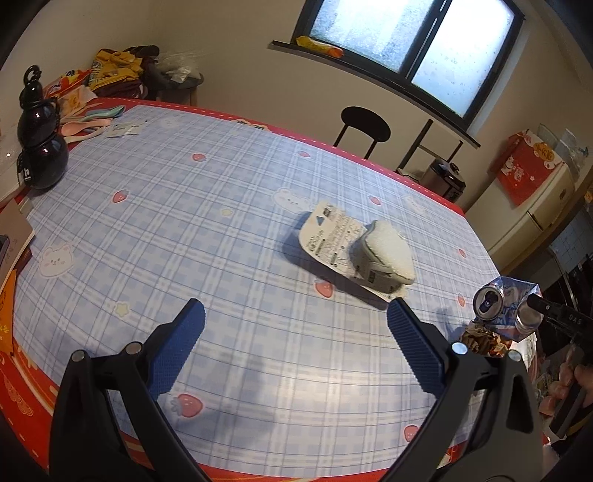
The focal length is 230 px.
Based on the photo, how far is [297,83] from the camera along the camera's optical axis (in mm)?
1041

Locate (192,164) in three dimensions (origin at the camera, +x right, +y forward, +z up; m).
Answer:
(-0.184, 0.355, 0.128)

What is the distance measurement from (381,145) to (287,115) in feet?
2.072

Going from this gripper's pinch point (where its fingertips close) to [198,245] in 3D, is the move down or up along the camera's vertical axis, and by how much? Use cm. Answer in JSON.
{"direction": "up", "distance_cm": 2.6}

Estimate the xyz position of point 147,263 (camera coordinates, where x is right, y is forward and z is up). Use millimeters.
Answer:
(-177, 226, -29)

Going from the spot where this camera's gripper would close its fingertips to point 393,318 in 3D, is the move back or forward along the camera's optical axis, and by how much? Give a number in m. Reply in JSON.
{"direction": "back", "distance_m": 0.031}

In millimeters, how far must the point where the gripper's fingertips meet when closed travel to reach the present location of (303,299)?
141

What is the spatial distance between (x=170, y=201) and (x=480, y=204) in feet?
6.760

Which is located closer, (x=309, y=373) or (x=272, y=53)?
(x=309, y=373)

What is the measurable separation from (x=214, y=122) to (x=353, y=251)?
1.448ft

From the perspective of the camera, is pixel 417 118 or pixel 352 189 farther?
pixel 417 118

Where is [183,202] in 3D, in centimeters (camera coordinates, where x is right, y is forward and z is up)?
(-16.5, 29.8, 5.1)

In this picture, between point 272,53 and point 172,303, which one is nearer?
point 172,303

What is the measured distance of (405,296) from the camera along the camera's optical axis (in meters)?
0.318

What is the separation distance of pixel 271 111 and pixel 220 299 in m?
1.227

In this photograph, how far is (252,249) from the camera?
28.9 centimetres

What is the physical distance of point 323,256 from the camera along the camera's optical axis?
284mm

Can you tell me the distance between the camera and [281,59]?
0.932 meters

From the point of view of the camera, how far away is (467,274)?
0.415 m

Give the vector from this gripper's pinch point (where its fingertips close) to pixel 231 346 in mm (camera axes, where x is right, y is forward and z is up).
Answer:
(-66, 75, -74)

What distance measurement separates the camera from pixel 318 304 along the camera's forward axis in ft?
0.881

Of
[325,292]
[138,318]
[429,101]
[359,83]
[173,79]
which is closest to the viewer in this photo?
[138,318]

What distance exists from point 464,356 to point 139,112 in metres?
0.707

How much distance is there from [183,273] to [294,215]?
186mm

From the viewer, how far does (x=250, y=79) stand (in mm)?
1011

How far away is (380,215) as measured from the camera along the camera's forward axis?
43.0cm

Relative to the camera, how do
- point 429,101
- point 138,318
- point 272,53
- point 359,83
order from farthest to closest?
point 429,101, point 359,83, point 272,53, point 138,318
